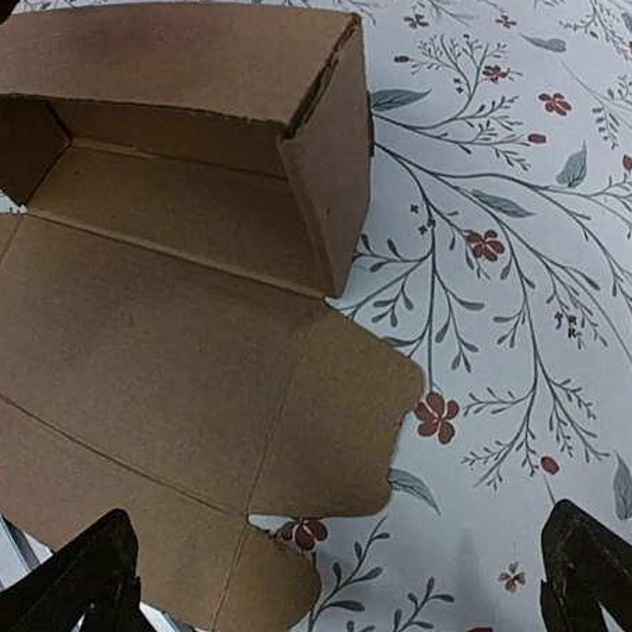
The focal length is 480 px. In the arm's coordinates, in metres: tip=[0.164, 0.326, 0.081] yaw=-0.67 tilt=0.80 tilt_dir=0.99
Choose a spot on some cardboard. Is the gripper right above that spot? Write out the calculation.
Cardboard: at (158, 367)
Going straight down, the gripper lands at: (356, 510)
Offset right in the picture ≈ -0.079 m
Offset up in the picture ≈ 0.055 m
Picture right, in the arm's axes = (cos(yaw), sin(yaw)) = (cos(-0.67), sin(-0.67)) = (0.784, -0.621)
Picture up, in the arm's axes = (-sin(yaw), cos(yaw)) = (0.621, 0.784)
Move = offset right × picture right + offset up × picture up = -0.079 × (0.784, -0.621) + 0.055 × (0.621, 0.784) = (-0.028, 0.092) m
Target = tip + move = (0.164, 0.326) + (-0.028, 0.092) = (0.136, 0.418) m
Length of the move = √((-0.028)² + 0.092²) = 0.096 m
Lined up (within 0.02 m)? 0.096 ≥ 0.02, so no
